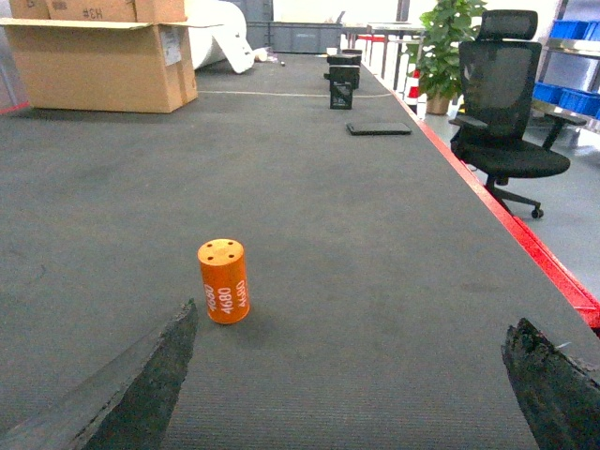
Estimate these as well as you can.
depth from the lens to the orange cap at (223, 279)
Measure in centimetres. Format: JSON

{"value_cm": 36.3}

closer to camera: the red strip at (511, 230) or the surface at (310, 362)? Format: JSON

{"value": "surface at (310, 362)"}

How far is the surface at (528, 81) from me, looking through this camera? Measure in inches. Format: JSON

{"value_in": 81.9}

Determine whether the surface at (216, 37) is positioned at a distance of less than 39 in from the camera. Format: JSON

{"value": false}

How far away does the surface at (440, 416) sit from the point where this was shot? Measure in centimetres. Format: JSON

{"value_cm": 31.8}

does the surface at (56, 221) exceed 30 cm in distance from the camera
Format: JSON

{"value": true}

